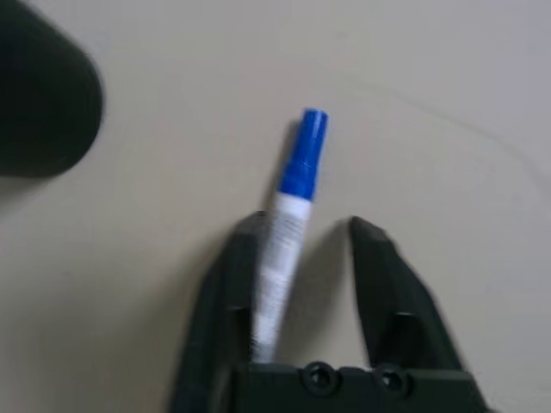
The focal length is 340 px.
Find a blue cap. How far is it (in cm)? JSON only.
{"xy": [301, 169], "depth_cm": 13.8}
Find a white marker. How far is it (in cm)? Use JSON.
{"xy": [289, 214], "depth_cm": 13.5}
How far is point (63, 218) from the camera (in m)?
0.16
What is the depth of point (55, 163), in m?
0.14
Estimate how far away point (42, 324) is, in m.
0.16
